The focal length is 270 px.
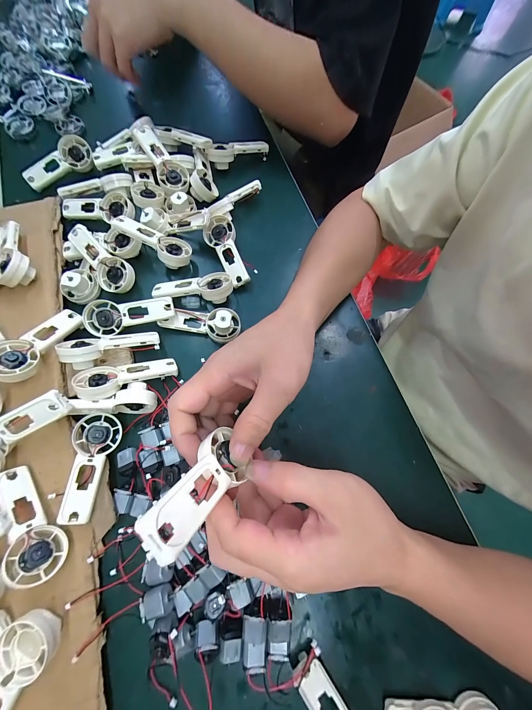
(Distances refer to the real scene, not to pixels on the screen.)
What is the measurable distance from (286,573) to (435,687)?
0.737ft

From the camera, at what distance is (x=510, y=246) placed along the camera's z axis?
0.699ft

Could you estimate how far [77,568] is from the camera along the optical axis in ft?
0.75

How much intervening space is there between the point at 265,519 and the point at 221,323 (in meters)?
0.19

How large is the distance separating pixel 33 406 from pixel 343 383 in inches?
11.78

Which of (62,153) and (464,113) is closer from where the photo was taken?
(62,153)

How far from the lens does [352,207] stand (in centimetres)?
30.5

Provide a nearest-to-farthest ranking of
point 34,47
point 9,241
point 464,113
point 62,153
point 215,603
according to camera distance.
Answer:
point 215,603 < point 9,241 < point 62,153 < point 34,47 < point 464,113

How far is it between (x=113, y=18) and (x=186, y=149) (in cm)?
13.3

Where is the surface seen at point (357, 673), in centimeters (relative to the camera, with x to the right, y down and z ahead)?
(7.8, 26.9, 22.5)

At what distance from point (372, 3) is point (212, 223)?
31.3 cm

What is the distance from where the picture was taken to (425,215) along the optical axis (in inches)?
10.38

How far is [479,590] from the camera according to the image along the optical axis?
0.586ft

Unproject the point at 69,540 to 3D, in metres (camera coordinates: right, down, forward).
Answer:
(-0.171, 0.161, 0.232)

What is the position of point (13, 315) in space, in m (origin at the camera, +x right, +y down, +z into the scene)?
(-0.276, -0.043, 0.291)

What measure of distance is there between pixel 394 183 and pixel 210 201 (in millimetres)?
234

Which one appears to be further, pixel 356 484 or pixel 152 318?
pixel 152 318

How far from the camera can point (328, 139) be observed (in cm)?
40.4

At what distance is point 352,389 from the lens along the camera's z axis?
30.8 cm

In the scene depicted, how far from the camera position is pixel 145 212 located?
330mm

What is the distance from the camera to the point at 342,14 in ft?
1.02

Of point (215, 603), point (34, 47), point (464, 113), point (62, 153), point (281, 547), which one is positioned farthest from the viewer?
point (464, 113)

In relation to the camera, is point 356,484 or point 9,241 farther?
point 9,241
